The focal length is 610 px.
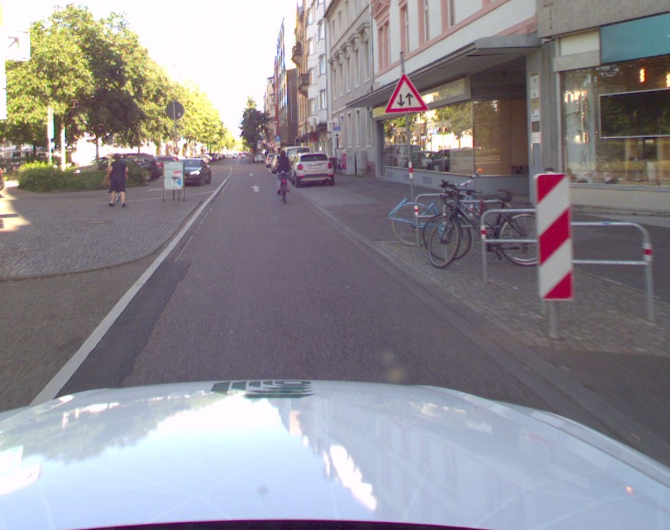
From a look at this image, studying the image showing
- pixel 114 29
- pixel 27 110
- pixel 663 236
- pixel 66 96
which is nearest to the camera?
pixel 663 236

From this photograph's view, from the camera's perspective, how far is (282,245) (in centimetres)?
1052

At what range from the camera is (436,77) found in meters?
18.6

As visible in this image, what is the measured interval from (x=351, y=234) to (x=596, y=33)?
6202 mm

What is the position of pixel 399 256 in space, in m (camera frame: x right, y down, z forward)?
(0.89, -0.18, 9.52)

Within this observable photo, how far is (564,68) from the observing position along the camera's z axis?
12746 millimetres

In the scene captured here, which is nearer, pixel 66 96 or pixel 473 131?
pixel 473 131

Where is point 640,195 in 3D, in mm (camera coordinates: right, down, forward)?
(5552, -1353, 12158)

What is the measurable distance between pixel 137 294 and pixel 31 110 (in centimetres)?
2532

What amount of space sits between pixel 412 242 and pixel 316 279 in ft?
10.2

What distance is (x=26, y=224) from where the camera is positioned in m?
12.8

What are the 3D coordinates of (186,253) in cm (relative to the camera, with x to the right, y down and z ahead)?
(-243, -18, 966)

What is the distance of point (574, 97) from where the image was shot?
43.6ft

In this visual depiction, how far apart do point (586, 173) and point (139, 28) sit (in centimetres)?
3404

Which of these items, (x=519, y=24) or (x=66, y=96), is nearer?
(x=519, y=24)

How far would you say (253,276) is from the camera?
785 cm

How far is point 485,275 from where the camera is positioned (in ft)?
25.2

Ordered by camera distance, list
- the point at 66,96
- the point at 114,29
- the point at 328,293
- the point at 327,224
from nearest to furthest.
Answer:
1. the point at 328,293
2. the point at 327,224
3. the point at 66,96
4. the point at 114,29

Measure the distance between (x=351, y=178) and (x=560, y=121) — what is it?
64.2 ft

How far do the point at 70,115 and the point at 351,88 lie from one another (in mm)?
16967

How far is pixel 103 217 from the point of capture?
14.4 metres

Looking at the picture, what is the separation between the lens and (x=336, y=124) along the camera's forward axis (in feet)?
138

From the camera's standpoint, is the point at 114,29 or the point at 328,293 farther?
the point at 114,29
